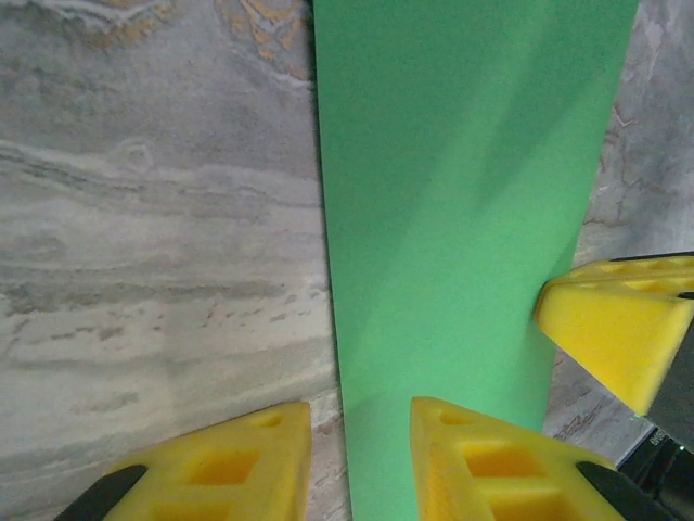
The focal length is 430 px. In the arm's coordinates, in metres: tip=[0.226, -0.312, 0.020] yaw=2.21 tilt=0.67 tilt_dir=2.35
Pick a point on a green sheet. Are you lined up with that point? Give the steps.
Green sheet: pixel (463, 109)
Going straight down, the gripper lands at: (339, 404)
Error right in the image ≈ 0.033 m
Error up in the image ≈ 0.064 m
Image right, in the arm's axes = (cos(yaw), sin(yaw)) = (cos(2.21), sin(2.21)) = (-0.597, 0.803)
Image up, in the arm's axes = (-sin(yaw), cos(yaw)) = (-0.803, -0.597)
Move = error right × image right + error up × image up = 0.033 × (-0.597, 0.803) + 0.064 × (-0.803, -0.597) = (-0.071, -0.012) m
Target = tip + move = (0.226, -0.312) + (-0.071, -0.012) = (0.155, -0.324) m
Length of the move = √((-0.071)² + (-0.012)²) = 0.072 m
Lined up (within 0.02 m)? 0.072 ≥ 0.02, so no
